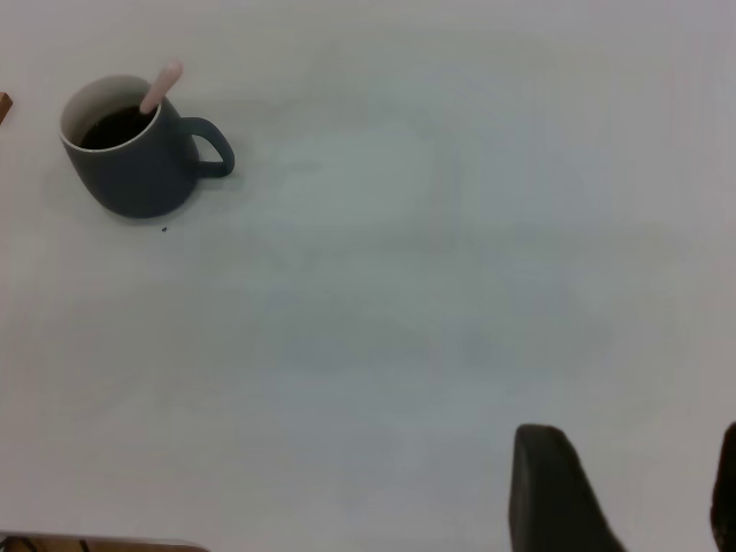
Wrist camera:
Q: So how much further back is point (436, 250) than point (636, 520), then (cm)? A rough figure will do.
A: about 11 centimetres
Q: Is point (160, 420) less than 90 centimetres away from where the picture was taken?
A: yes
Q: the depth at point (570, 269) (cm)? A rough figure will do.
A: about 55 centimetres
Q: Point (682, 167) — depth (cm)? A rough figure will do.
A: about 59 centimetres
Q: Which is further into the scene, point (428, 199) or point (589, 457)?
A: point (428, 199)
